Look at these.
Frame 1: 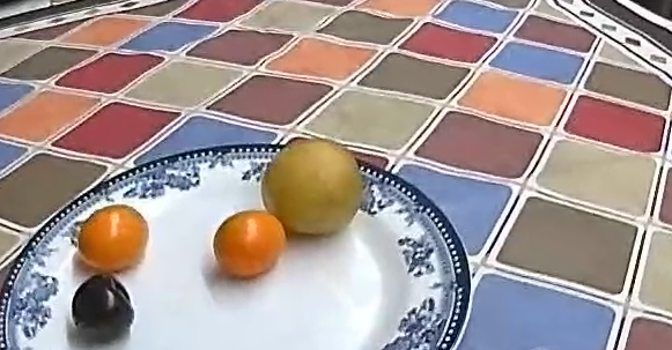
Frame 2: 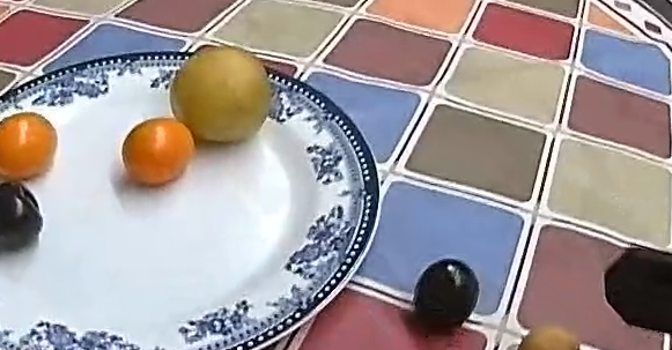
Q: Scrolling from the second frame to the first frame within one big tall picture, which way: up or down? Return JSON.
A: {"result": "up"}
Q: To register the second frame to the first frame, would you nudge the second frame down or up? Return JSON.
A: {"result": "down"}
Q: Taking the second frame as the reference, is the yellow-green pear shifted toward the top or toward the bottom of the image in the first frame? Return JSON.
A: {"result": "toward the bottom"}
